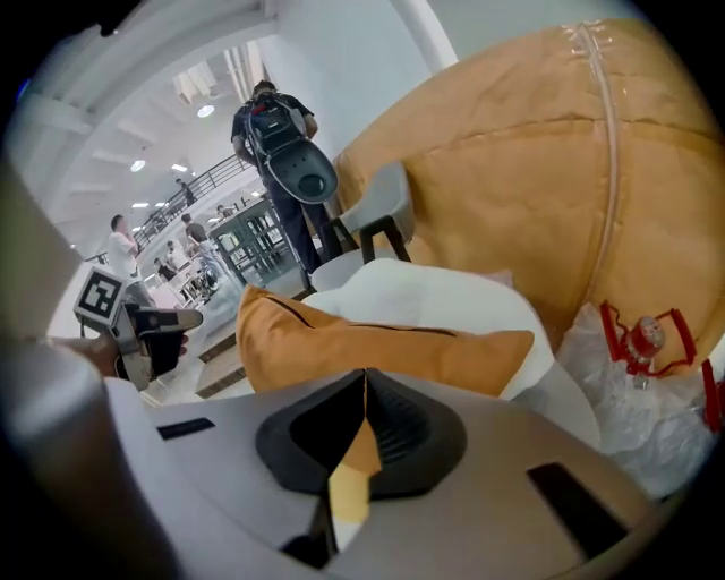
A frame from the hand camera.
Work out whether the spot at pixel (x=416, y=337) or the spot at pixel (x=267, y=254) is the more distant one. the spot at pixel (x=267, y=254)
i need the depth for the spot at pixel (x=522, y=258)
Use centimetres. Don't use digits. thirty-nine centimetres
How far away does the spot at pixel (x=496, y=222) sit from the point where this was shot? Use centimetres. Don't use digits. forty-two centimetres
